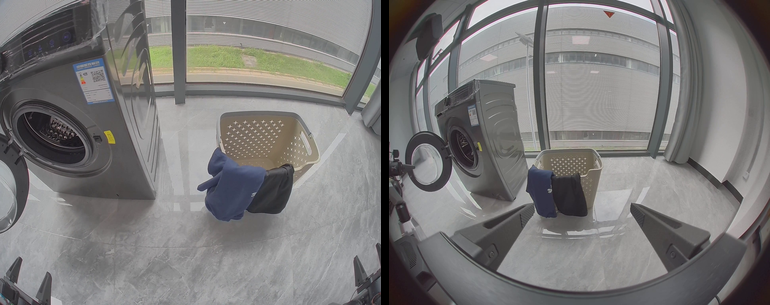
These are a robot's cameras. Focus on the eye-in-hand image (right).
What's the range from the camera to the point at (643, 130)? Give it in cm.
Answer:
about 129.4 cm
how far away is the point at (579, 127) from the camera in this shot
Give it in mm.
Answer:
about 1237 mm
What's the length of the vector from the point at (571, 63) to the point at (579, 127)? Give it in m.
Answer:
about 0.743 m
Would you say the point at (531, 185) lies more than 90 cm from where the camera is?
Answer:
nope
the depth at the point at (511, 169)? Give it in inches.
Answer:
about 26.6 in
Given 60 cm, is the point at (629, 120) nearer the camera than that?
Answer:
nope
